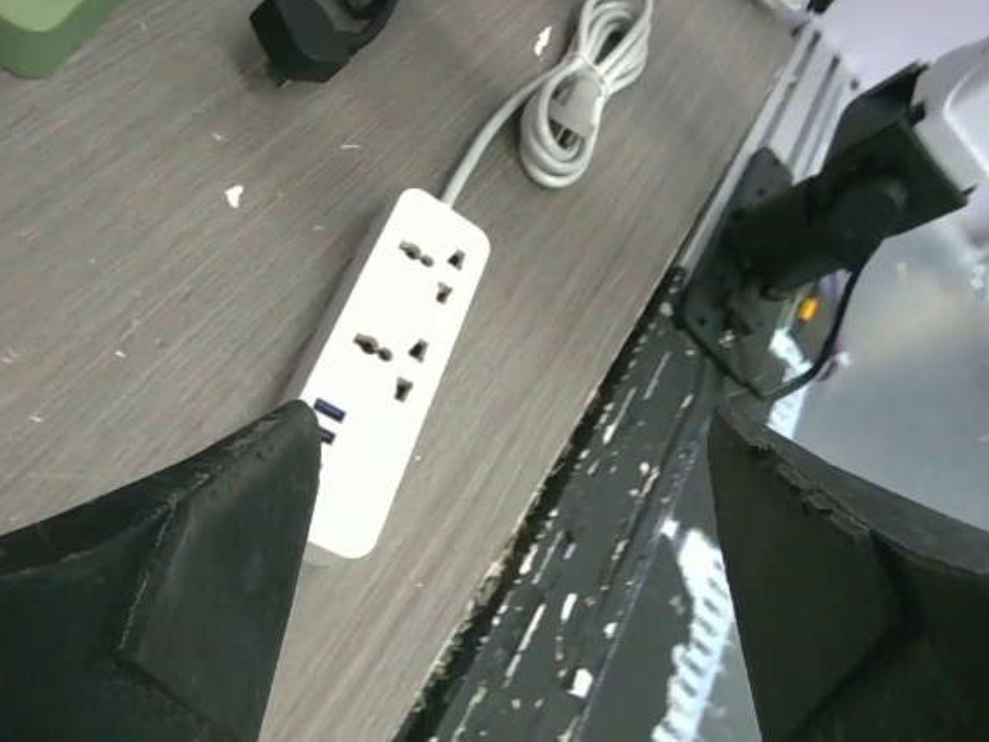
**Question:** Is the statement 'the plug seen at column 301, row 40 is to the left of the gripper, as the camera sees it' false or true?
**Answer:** true

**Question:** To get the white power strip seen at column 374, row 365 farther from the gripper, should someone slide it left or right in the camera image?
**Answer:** left

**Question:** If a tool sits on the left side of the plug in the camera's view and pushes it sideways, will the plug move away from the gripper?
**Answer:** no

